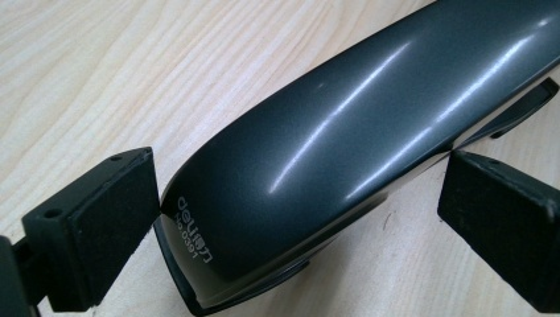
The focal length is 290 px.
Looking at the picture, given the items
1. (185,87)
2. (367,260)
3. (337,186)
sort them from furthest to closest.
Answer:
(185,87) → (367,260) → (337,186)

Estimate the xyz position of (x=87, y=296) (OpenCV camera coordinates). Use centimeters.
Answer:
(-4.1, 3.0, 6.1)

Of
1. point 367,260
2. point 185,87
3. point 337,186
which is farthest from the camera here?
point 185,87

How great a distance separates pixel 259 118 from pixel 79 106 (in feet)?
0.403

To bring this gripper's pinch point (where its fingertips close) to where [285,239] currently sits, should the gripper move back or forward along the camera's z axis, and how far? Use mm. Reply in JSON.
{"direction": "back", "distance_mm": 30}

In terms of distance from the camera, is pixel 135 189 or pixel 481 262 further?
pixel 481 262

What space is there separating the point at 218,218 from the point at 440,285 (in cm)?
11.2

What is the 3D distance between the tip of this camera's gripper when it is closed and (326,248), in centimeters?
4.5

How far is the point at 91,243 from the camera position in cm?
6.1

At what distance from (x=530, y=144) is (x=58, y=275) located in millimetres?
221

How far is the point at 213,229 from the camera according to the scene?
0.261ft

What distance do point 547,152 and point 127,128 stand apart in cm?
23.4

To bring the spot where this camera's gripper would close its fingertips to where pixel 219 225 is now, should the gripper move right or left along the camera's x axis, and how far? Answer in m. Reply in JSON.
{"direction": "left", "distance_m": 0.026}

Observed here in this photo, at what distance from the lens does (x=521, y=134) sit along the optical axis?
0.168 meters

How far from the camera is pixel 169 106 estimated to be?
154 mm

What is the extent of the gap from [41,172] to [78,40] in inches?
3.24

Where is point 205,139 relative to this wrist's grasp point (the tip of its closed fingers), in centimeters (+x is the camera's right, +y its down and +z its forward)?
(-4.8, -1.2, 3.6)

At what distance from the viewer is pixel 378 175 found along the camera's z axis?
7.1 centimetres

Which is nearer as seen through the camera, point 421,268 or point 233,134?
point 233,134

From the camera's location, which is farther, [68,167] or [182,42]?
[182,42]

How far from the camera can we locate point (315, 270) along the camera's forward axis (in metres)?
0.127

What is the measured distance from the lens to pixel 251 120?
78 mm

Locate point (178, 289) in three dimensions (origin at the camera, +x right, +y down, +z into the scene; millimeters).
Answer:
(-42, 54, 118)

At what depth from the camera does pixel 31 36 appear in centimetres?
16.4

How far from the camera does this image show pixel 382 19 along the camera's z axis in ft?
0.648

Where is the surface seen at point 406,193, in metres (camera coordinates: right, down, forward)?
(0.064, 0.018, 0.146)

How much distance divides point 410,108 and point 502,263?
44 mm
